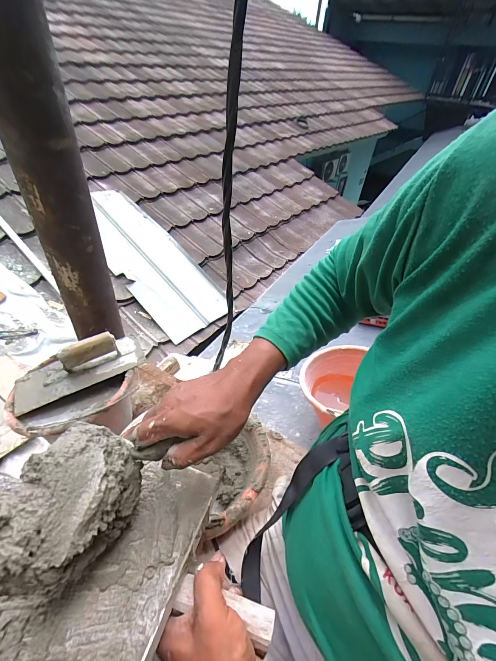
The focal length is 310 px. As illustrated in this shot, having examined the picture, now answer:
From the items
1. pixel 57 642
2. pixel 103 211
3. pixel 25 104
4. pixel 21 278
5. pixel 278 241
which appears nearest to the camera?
pixel 57 642

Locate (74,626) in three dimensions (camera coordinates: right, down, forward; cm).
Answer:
(-15.6, 26.6, 27.4)

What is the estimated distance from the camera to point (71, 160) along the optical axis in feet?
1.732

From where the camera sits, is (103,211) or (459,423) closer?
(459,423)

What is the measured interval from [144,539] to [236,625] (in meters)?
0.130

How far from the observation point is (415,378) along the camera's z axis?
0.672 feet

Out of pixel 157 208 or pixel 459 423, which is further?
pixel 157 208

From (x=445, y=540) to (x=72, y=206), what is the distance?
0.675 meters

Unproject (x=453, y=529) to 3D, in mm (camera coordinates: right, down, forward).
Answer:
(112, 108, 167)

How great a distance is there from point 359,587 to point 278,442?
1.498ft

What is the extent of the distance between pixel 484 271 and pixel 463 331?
3.6 cm

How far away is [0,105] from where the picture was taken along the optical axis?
0.438 m

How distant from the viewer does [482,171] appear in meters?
0.176

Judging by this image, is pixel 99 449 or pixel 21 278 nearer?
pixel 99 449

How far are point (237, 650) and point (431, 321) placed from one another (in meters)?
0.302

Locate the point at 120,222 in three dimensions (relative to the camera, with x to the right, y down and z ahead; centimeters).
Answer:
(-91.1, -76.8, 218.9)

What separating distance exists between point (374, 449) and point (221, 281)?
6.908ft

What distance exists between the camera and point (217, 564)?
0.303 m

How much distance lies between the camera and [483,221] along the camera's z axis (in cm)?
17.5

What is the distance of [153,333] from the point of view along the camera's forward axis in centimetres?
184.1

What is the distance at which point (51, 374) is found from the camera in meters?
0.658

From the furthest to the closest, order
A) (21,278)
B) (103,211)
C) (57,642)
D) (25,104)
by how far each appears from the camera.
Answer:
(103,211) → (21,278) → (25,104) → (57,642)

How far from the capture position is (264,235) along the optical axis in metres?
2.705
